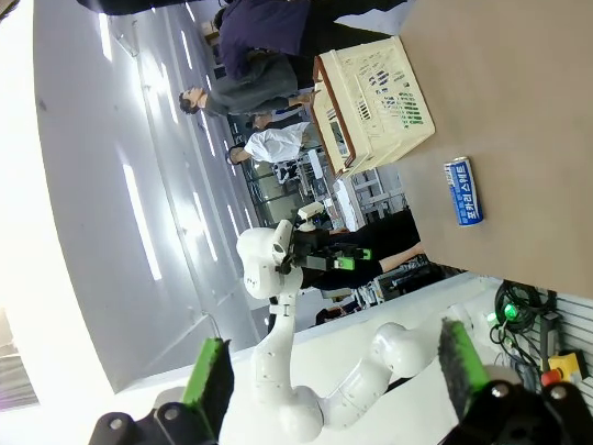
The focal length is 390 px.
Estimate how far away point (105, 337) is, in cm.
205.7
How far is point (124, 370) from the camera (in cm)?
212.2
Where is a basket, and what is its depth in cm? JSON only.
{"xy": [371, 117], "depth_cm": 84.6}
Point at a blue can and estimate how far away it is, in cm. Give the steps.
Pixel: (459, 177)
Edge pixels: (455, 160), (471, 225)
Apparent span = √((471 − 455)² + (225 − 160)²) = 67 px
True span ≈ 13.5 cm
Distance = focal length × true span ÷ apparent span = 390 × 13.5 ÷ 67 = 78.6 cm
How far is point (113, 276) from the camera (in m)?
2.384
